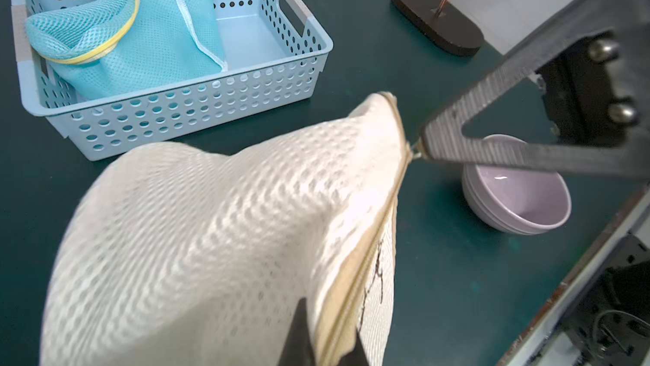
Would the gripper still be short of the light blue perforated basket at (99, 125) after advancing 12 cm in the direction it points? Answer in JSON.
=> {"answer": true}
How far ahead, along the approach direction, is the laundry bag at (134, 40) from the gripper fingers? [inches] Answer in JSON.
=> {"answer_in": 9.7}
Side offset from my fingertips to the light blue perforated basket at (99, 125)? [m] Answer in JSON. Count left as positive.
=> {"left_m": 0.202}
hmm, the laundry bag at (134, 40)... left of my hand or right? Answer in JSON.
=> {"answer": "left"}
